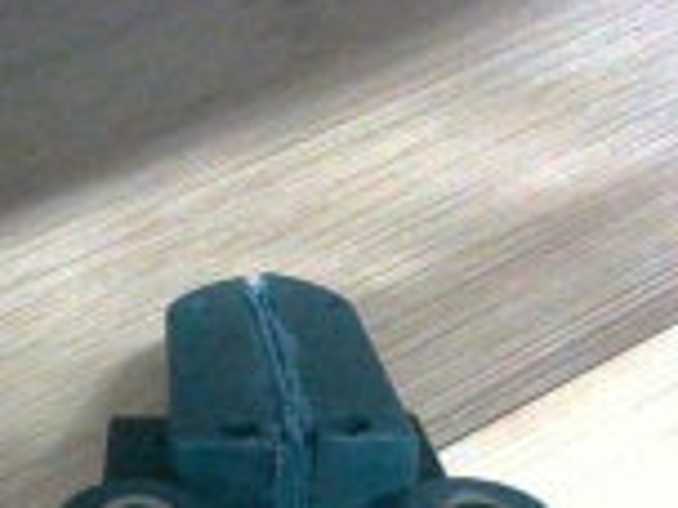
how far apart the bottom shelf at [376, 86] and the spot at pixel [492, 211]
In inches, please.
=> 1 inch
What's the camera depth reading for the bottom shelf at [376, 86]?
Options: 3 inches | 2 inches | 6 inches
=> 6 inches
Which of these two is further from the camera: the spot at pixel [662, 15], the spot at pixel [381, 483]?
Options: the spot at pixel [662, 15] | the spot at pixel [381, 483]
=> the spot at pixel [662, 15]
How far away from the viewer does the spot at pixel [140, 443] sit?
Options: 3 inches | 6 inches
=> 3 inches
